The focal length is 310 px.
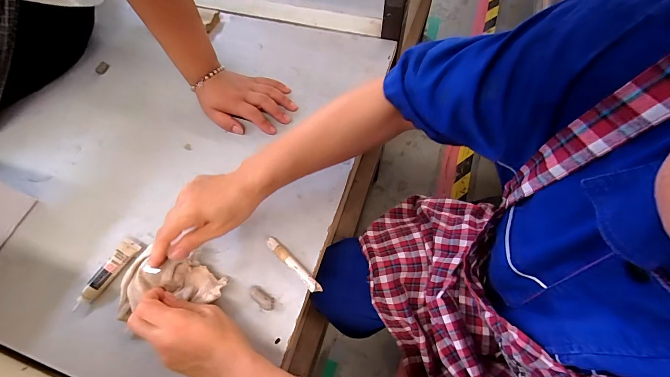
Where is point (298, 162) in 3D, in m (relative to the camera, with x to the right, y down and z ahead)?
(-0.043, -0.031, 0.369)

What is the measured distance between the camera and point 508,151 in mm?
309

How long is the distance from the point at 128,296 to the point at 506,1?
5.523 ft

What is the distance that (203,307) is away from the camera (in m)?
0.33

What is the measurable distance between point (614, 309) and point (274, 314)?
0.31m

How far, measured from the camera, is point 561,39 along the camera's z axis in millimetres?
215

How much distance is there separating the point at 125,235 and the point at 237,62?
0.36m

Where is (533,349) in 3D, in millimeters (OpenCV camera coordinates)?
(162, 131, 256)

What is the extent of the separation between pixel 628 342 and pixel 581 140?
135 millimetres

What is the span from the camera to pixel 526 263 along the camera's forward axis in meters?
0.28

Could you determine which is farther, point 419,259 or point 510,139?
point 419,259

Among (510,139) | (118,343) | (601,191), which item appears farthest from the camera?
(118,343)

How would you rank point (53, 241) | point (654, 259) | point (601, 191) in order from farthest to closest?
point (53, 241)
point (601, 191)
point (654, 259)

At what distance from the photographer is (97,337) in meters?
0.36

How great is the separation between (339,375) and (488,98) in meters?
0.74

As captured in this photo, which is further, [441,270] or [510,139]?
[441,270]

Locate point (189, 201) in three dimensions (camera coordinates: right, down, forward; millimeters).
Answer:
(-157, 14, 339)

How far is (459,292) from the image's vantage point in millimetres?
438

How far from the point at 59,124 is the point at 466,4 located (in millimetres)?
1448

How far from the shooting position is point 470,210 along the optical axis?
1.569ft

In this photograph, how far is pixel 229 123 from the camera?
1.613 ft

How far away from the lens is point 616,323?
20.8 centimetres
